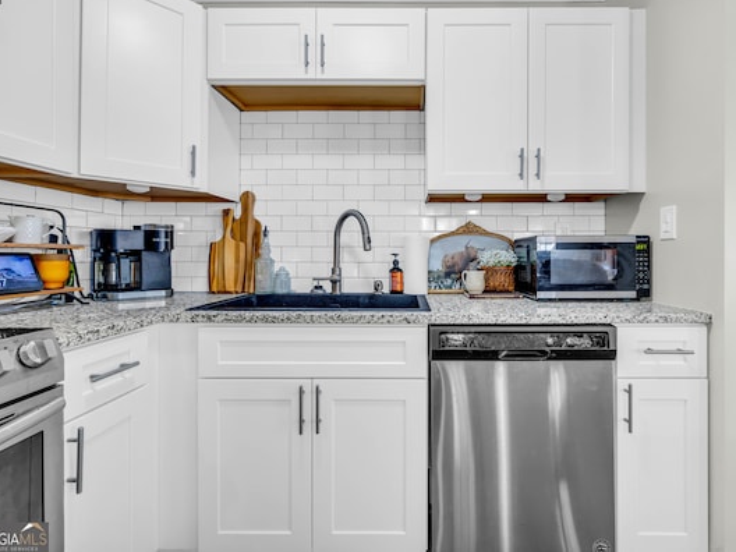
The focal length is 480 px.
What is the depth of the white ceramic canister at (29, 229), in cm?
168.7
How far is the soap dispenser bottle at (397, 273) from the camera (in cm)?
230.5
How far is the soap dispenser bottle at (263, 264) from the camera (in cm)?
232.0
